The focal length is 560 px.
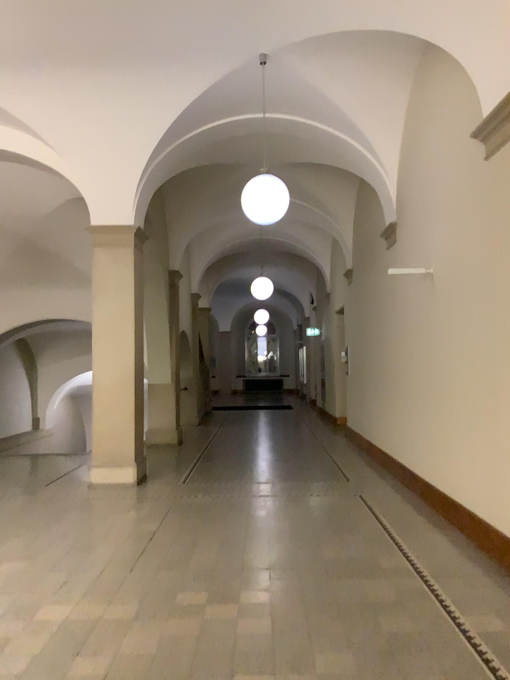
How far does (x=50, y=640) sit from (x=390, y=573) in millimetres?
2221

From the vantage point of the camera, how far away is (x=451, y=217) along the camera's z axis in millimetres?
4977

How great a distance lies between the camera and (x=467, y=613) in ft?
10.9

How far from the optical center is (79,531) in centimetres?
482

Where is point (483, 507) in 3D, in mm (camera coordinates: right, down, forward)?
(1966, 1497, 4828)

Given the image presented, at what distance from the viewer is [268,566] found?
13.3 ft

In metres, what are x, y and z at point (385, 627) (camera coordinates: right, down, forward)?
(0.73, 1.65, 3.15)

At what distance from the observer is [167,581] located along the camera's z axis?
3.79 metres

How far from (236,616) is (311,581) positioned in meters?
0.68

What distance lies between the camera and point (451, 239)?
498 cm

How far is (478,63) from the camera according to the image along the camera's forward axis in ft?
13.5

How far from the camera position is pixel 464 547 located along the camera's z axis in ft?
14.7

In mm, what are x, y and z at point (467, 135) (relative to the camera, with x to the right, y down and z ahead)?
(1752, -1617, 4625)

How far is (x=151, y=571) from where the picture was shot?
13.0ft
